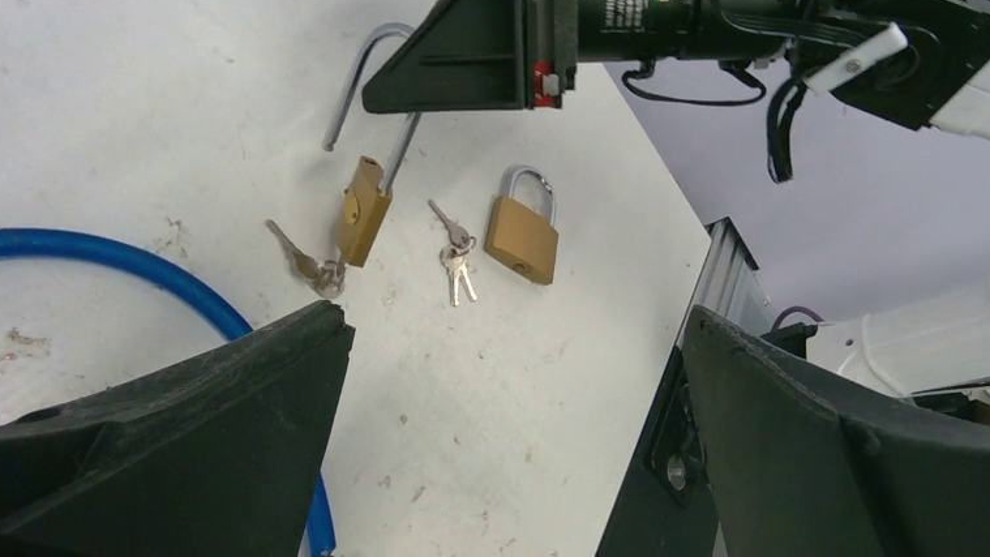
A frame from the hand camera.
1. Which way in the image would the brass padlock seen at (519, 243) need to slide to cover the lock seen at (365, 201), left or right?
Left
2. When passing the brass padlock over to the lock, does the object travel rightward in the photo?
No
